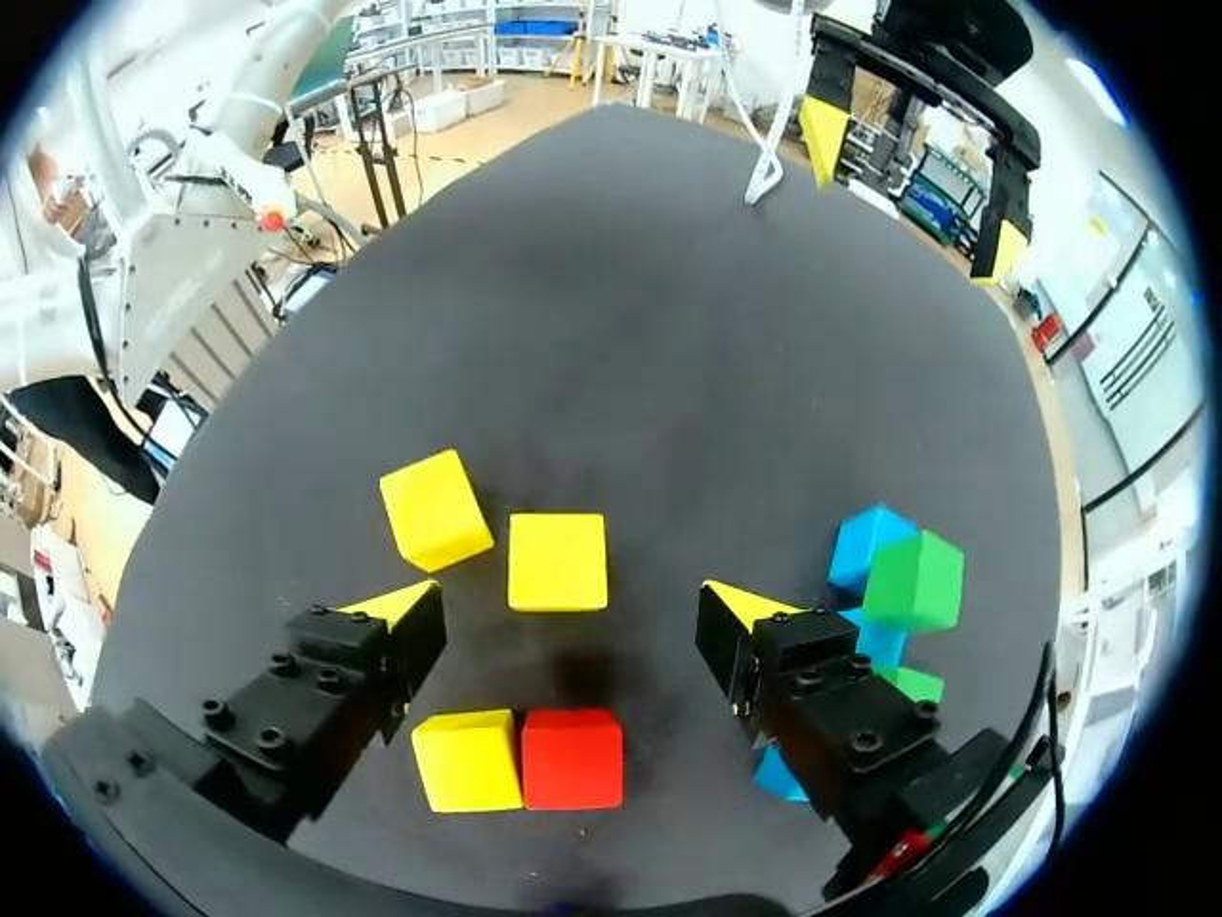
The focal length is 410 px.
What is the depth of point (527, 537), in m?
0.120
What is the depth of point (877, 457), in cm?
17.5
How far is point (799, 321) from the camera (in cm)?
21.7
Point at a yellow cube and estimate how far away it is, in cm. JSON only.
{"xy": [558, 562], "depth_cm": 11.8}
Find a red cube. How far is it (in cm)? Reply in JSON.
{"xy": [573, 759], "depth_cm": 9.0}
